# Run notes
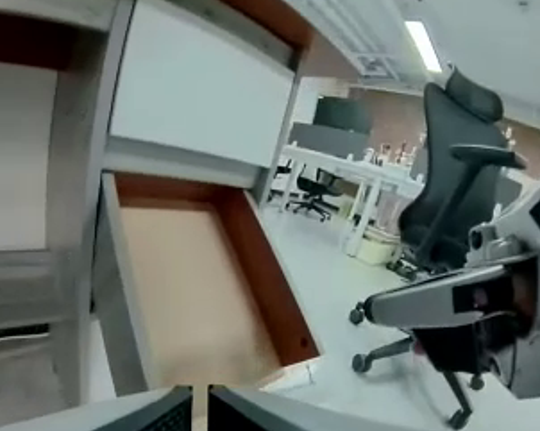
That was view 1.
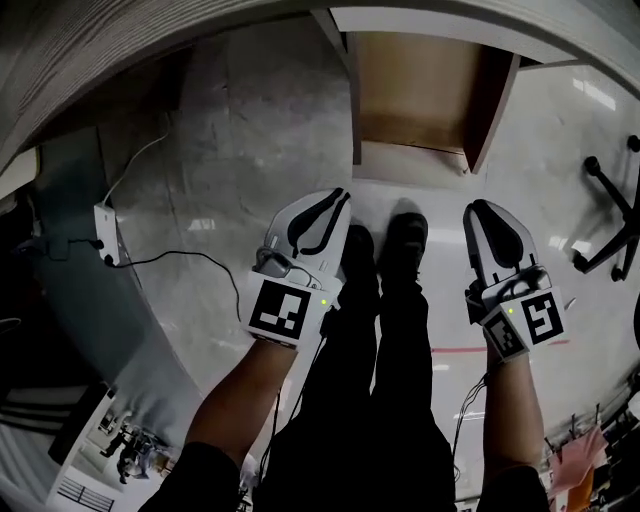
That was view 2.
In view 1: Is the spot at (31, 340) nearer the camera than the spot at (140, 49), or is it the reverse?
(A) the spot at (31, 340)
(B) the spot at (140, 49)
B
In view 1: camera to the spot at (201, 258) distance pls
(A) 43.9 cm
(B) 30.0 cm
B
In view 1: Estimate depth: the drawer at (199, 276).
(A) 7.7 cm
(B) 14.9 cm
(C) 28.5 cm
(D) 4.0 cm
C
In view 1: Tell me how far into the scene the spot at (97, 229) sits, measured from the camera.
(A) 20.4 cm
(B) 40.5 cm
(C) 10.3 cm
A
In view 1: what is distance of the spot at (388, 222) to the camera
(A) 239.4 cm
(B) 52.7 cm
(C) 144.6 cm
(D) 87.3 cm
A
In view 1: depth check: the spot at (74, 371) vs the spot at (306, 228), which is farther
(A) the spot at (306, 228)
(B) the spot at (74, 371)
A
